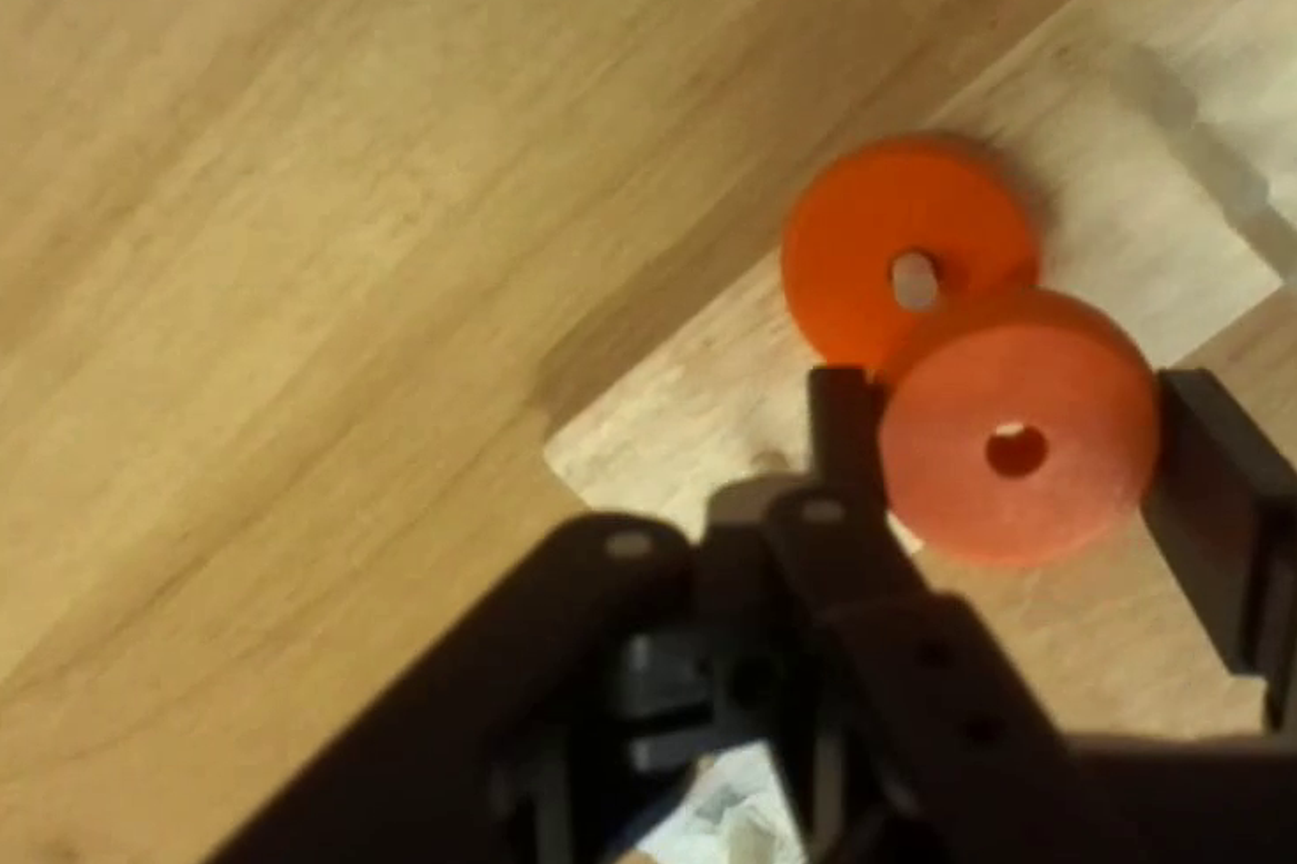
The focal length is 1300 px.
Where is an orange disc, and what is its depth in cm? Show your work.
Position in the image: (1018, 424)
Edges: (997, 293), (1041, 562)
Size in pixels = sqrt((1041 - 997)^2 + (562 - 293)^2) = 273 px
Physical size ≈ 3.5 cm
Distance from the camera = focal length * physical size / size in pixels = 1300 * 3.5 / 273 = 16.7 cm
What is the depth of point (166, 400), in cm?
22.0
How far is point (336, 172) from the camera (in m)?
0.204
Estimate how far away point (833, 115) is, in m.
0.197
